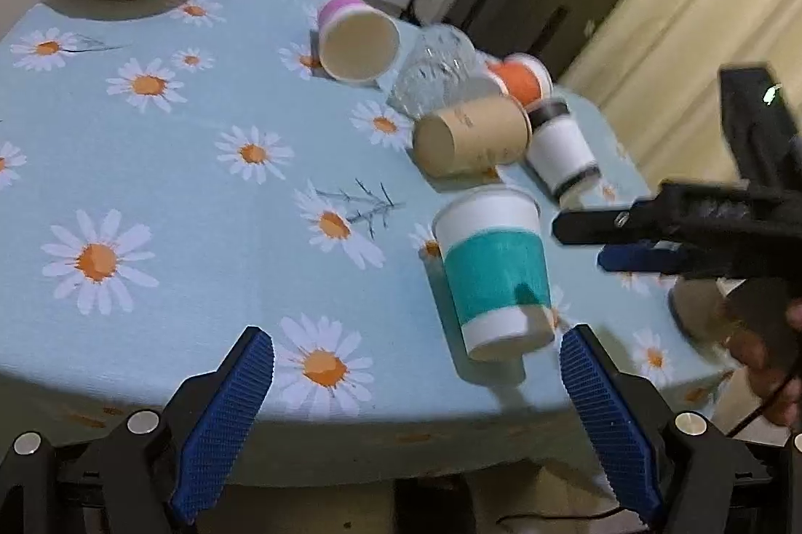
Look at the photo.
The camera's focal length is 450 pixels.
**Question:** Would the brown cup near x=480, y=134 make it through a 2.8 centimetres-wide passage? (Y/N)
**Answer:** N

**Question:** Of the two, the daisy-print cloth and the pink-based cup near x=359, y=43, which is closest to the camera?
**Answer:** daisy-print cloth

